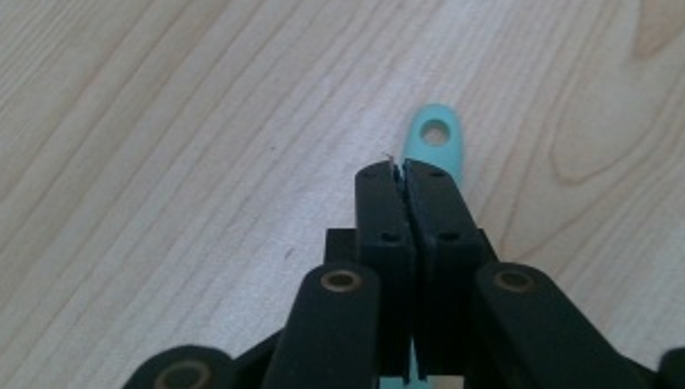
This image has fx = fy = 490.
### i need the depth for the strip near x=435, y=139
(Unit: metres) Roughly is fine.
The depth is 0.13 m.

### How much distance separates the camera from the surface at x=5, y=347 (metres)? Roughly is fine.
That's 0.14 m.

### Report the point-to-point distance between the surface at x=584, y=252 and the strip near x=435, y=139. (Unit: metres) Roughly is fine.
Somewhere around 0.05 m.

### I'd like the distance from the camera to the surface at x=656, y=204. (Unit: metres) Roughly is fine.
The surface at x=656, y=204 sits about 0.12 m away.

